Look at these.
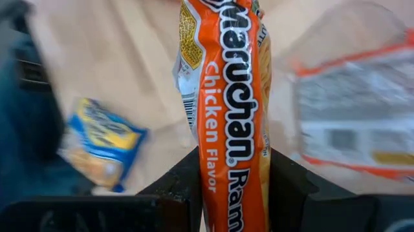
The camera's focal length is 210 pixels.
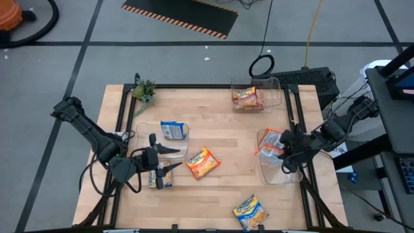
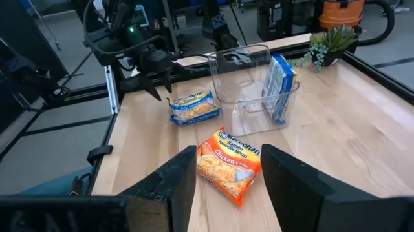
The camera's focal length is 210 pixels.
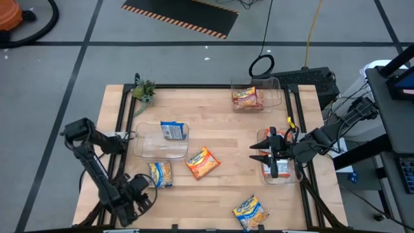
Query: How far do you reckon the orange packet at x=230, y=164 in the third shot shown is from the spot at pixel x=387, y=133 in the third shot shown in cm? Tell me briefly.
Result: Around 32.6cm, point to point.
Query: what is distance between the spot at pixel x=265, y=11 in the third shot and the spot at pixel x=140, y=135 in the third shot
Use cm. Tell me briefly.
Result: I get 276.2cm.
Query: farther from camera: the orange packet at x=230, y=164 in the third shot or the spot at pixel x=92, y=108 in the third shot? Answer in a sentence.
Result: The spot at pixel x=92, y=108 in the third shot is deeper.
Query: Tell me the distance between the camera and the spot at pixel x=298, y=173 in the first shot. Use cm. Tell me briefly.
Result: Somewhere near 7.2cm.
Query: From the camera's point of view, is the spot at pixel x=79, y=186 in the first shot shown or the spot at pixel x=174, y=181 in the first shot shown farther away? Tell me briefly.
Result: The spot at pixel x=79, y=186 in the first shot shown.
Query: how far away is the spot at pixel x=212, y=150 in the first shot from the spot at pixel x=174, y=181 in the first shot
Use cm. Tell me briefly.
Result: Roughly 1.6cm in a straight line.
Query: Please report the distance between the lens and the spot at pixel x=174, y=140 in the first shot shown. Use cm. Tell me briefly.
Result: Looks like 32.4cm.
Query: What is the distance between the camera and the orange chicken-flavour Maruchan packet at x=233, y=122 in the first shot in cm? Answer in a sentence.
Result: The camera is 7.3cm from the orange chicken-flavour Maruchan packet at x=233, y=122 in the first shot.
